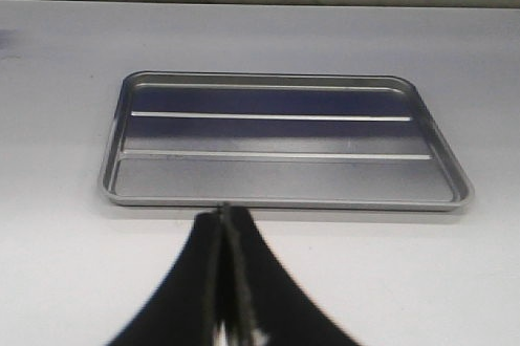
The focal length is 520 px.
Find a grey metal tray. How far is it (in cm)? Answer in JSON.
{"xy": [269, 141], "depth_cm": 37.5}
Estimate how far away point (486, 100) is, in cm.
43.0
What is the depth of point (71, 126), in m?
0.385
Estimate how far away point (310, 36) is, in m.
0.512
